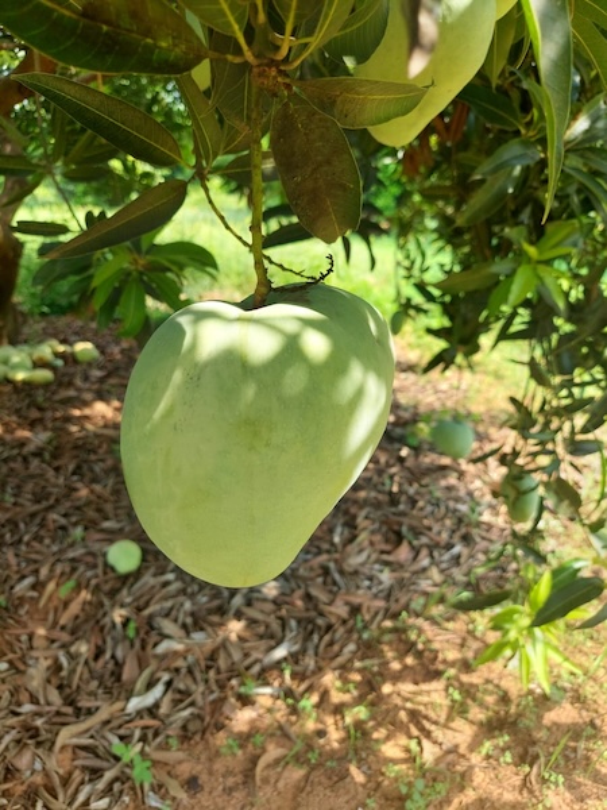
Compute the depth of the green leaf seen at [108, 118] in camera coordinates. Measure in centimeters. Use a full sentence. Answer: The distance from the camera to the green leaf seen at [108, 118] comes out to 55.6 cm.
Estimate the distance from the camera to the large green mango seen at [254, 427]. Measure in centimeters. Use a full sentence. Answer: The distance from the camera to the large green mango seen at [254, 427] is 51.4 cm.
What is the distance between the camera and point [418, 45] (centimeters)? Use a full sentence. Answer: Point [418, 45] has a depth from the camera of 45.8 cm.
